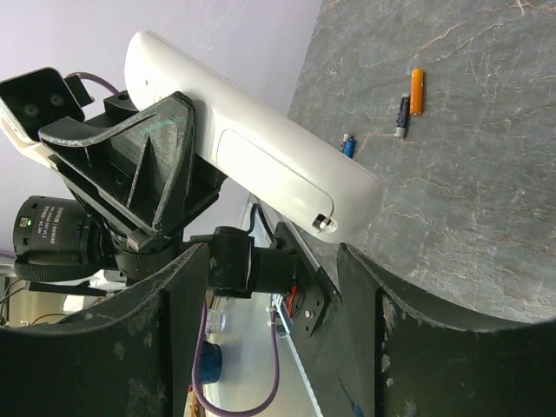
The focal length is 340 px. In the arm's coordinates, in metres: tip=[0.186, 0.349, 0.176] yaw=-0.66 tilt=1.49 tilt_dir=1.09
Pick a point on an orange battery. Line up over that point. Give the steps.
Orange battery: pixel (418, 74)
Going straight down, the gripper lands at: (516, 287)
Gap right in the image: about -0.013 m
Gap up in the image: about 0.200 m
Image right, in the arm's axes = (cos(yaw), sin(yaw)) = (cos(-0.66), sin(-0.66)) = (0.790, -0.613)
Image up, in the arm's axes = (-sin(yaw), cos(yaw)) = (0.613, 0.790)
Move = gap right * image right + gap up * image up = -0.013 * (0.790, -0.613) + 0.200 * (0.613, 0.790) = (0.112, 0.166) m
Goal = tip + move = (0.186, 0.349) + (0.112, 0.166) = (0.298, 0.515) m
Length of the move = sqrt(0.112^2 + 0.166^2) = 0.200 m
Lined up already (within 0.02 m)? 0.200 >= 0.02, so no
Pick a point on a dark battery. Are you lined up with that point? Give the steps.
Dark battery: pixel (402, 121)
Going straight down, the gripper lands at: (516, 287)
Gap right in the image: about -0.043 m
Gap up in the image: about 0.170 m
Image right, in the arm's axes = (cos(yaw), sin(yaw)) = (cos(-0.66), sin(-0.66)) = (0.790, -0.613)
Image up, in the arm's axes = (-sin(yaw), cos(yaw)) = (0.613, 0.790)
Move = gap right * image right + gap up * image up = -0.043 * (0.790, -0.613) + 0.170 * (0.613, 0.790) = (0.070, 0.161) m
Goal = tip + move = (0.186, 0.349) + (0.070, 0.161) = (0.256, 0.510) m
Length of the move = sqrt(0.070^2 + 0.161^2) = 0.176 m
Lined up (within 0.02 m)? 0.176 >= 0.02, so no
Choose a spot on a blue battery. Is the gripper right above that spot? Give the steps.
Blue battery: pixel (348, 142)
Going straight down, the gripper lands at: (516, 287)
Gap right in the image: about -0.125 m
Gap up in the image: about 0.205 m
Image right, in the arm's axes = (cos(yaw), sin(yaw)) = (cos(-0.66), sin(-0.66)) = (0.790, -0.613)
Image up, in the arm's axes = (-sin(yaw), cos(yaw)) = (0.613, 0.790)
Move = gap right * image right + gap up * image up = -0.125 * (0.790, -0.613) + 0.205 * (0.613, 0.790) = (0.027, 0.239) m
Goal = tip + move = (0.186, 0.349) + (0.027, 0.239) = (0.213, 0.588) m
Length of the move = sqrt(0.027^2 + 0.239^2) = 0.241 m
Lined up (within 0.02 m)? 0.241 >= 0.02, so no
